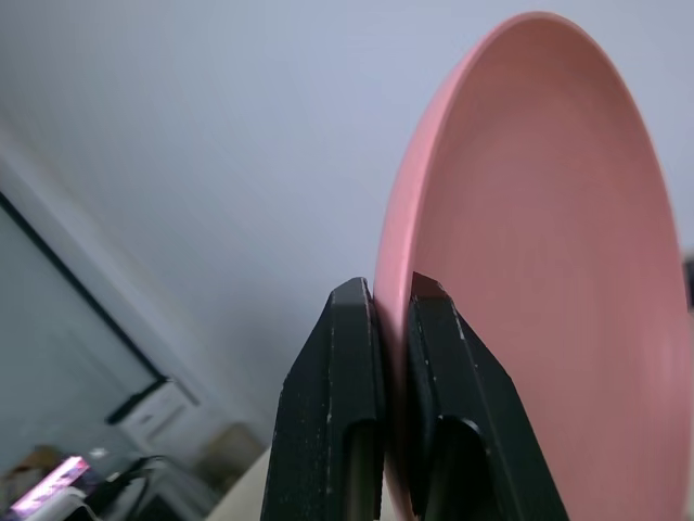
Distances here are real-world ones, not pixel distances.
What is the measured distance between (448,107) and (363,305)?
4.6 cm

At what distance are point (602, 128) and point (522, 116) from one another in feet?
0.17

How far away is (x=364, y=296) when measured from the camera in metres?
0.08

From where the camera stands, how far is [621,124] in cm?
17.2

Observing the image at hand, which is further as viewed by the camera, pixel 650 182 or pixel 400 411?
pixel 650 182

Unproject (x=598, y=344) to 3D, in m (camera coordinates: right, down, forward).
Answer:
(0.113, 0.037, 0.185)

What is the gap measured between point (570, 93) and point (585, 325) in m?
0.09

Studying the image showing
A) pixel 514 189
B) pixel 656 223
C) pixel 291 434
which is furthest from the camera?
pixel 656 223

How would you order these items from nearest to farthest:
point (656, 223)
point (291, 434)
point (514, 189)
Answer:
point (291, 434) → point (514, 189) → point (656, 223)

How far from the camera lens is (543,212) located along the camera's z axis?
0.535 ft

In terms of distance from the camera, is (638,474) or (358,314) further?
(638,474)

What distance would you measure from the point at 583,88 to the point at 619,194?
59 millimetres

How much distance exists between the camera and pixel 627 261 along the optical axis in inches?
7.73

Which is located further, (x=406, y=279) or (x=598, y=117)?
(x=598, y=117)

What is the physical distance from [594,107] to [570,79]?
0.02 meters

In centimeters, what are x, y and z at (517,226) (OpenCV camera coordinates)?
(6.3, -1.2, 15.1)

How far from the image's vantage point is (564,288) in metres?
0.17

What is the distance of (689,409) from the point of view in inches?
7.52

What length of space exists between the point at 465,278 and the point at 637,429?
0.13 meters

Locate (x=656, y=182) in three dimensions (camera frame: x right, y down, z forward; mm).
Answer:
(142, -35, 189)

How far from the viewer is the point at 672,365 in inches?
7.76

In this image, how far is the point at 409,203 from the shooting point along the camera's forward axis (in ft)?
0.27

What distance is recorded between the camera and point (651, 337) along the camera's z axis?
19.9cm
